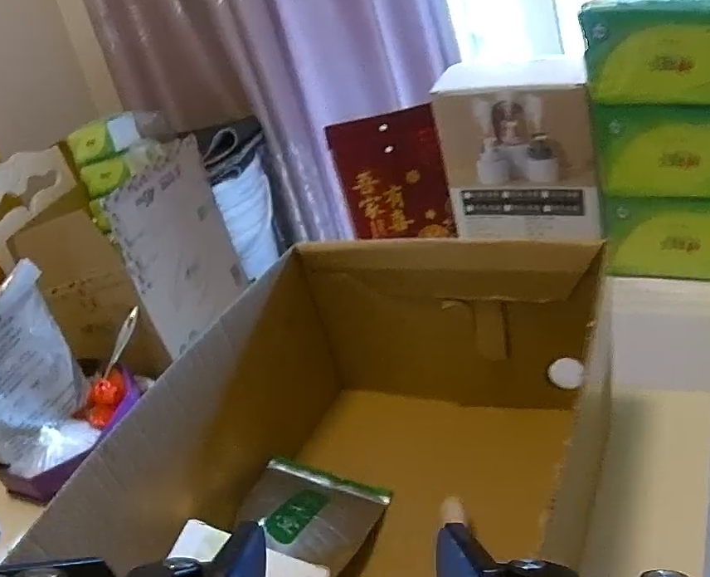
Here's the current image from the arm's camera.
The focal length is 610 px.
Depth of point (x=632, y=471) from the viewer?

33.9 cm

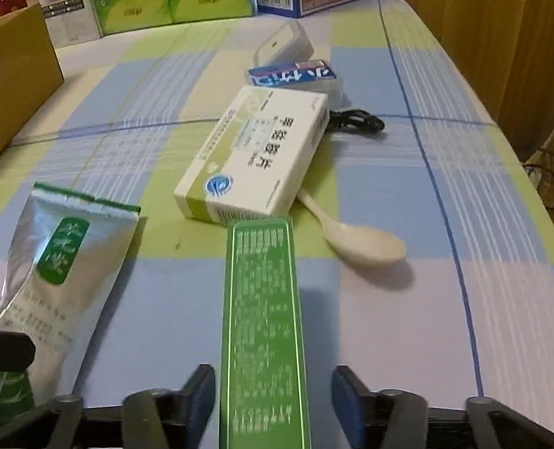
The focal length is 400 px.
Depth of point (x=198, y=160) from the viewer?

27.9 cm

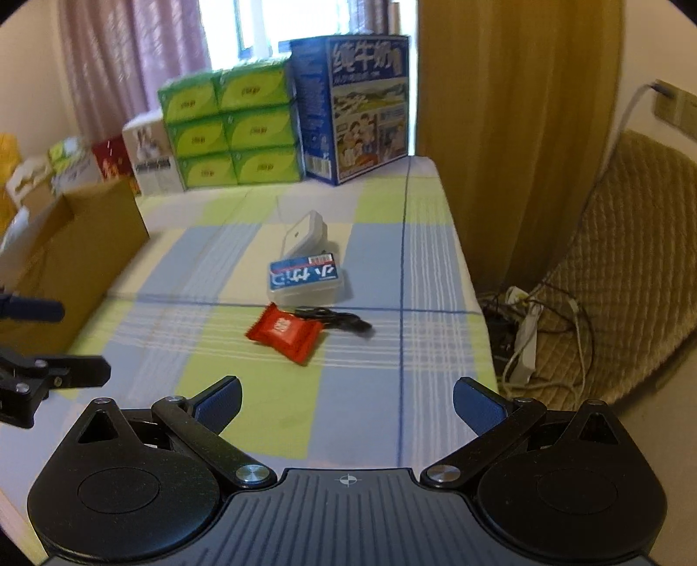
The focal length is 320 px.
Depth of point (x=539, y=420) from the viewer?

7.3 cm

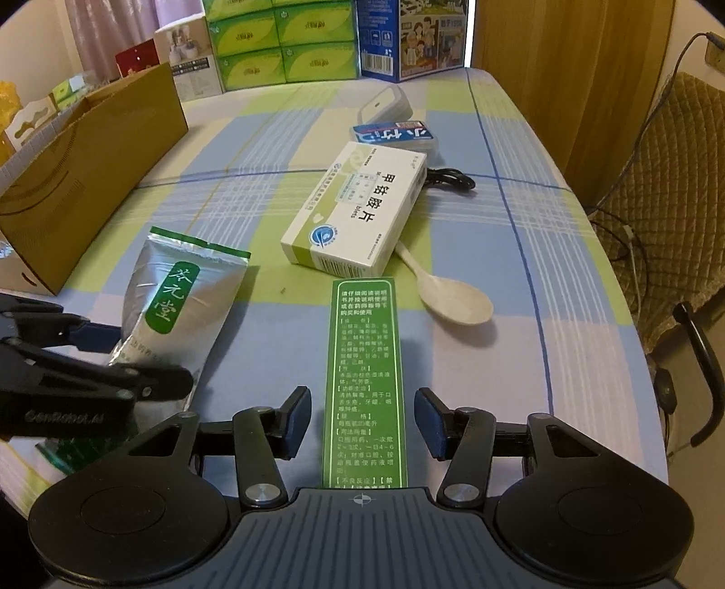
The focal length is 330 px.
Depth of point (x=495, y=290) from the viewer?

22.8 cm

